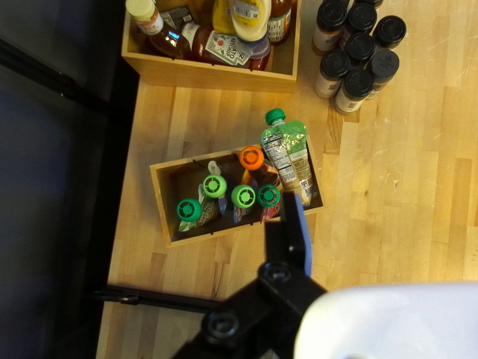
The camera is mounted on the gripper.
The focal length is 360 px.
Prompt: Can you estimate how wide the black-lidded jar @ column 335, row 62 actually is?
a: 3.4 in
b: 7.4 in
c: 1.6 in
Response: c: 1.6 in

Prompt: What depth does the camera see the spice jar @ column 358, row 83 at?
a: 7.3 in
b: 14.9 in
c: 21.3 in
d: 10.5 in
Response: c: 21.3 in

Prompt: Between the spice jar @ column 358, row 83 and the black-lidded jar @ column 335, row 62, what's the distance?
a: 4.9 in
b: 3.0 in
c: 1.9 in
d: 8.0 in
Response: c: 1.9 in

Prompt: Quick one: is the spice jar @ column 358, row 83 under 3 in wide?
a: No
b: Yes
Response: b: Yes

